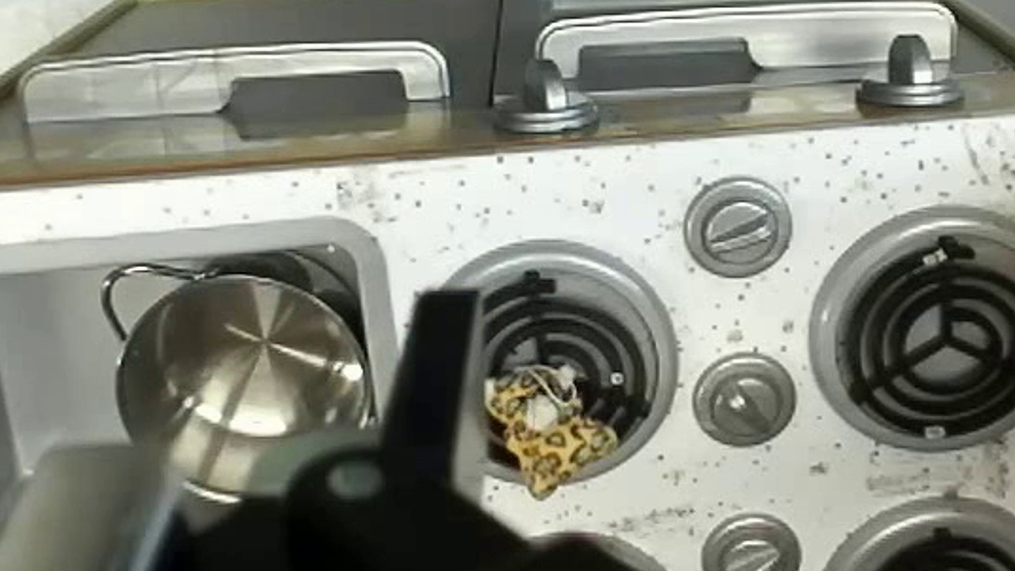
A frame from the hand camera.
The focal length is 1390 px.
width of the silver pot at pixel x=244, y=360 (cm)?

I'd put it at 12.8 cm.

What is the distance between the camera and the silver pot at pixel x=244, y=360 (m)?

About 0.718 m from the camera.

